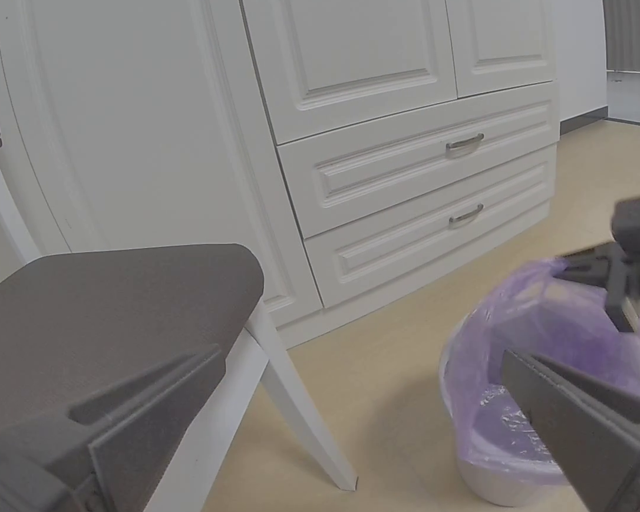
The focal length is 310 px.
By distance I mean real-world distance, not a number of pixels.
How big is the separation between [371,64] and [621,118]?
94.65 inches

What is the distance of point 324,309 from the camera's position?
0.689 metres

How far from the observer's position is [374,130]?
523 millimetres

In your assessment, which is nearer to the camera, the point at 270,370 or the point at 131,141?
the point at 270,370

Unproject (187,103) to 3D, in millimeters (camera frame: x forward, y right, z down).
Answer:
(418, -211, -225)

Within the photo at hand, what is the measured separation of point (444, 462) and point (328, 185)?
507 millimetres

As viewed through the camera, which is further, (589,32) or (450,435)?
(589,32)

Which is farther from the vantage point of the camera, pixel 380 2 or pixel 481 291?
pixel 481 291

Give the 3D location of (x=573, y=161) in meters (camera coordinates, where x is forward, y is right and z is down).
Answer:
(1.116, 1.216, -0.413)

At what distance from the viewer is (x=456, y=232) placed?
0.711 metres

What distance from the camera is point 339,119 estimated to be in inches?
19.57

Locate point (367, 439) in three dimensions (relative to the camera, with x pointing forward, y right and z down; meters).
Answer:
(0.495, 0.073, 0.320)

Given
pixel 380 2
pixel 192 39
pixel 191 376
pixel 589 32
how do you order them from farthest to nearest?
pixel 589 32
pixel 380 2
pixel 192 39
pixel 191 376

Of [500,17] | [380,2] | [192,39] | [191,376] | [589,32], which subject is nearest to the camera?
[191,376]

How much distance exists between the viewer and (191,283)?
194 mm

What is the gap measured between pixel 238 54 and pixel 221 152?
0.517ft

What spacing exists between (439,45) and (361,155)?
281 mm

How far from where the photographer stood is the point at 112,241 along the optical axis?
47.9 cm

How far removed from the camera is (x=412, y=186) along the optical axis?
60.3 cm

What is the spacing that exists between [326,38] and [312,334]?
0.613 metres

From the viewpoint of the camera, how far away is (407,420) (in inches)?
19.74

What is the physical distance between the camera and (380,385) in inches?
22.78

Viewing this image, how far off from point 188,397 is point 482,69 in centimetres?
74.1
